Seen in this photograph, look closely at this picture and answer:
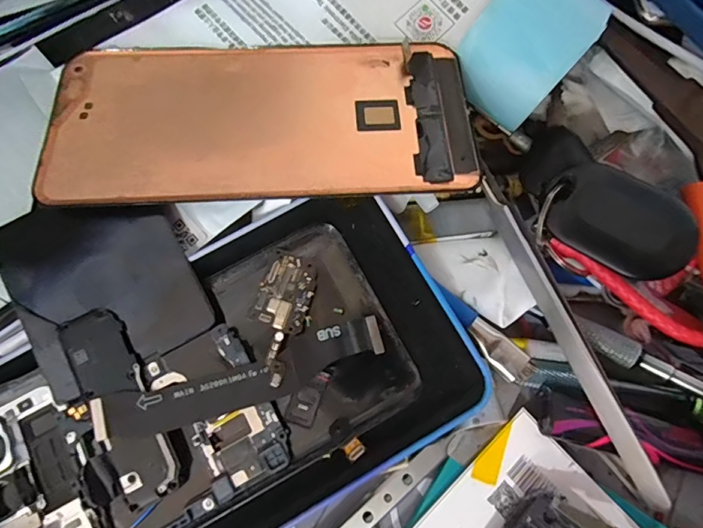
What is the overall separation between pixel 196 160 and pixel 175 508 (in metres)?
0.120

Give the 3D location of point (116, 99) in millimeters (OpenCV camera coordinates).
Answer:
(-93, -65, 167)

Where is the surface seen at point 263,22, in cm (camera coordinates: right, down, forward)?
(-3.9, -10.7, 18.6)

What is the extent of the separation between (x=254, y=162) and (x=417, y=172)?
0.061m

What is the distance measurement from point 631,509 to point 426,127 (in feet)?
0.556

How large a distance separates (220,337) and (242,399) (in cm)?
2.3

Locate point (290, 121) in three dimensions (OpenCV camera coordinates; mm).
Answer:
(-24, -56, 165)

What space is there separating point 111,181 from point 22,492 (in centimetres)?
11.2

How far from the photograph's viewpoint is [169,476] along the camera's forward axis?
0.138m

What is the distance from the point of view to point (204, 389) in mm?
143

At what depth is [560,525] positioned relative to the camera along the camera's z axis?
0.503 ft

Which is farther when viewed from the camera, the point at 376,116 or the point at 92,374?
the point at 376,116

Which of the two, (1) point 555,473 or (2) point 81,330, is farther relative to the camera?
(1) point 555,473

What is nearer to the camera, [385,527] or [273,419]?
[273,419]

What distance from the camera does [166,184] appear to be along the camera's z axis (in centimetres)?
15.2

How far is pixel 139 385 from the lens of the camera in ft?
0.471

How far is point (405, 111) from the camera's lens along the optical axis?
0.168 meters

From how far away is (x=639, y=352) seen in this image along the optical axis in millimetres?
170

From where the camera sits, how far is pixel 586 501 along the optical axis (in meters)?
0.164

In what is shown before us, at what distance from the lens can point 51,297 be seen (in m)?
0.150

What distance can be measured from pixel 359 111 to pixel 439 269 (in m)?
0.073
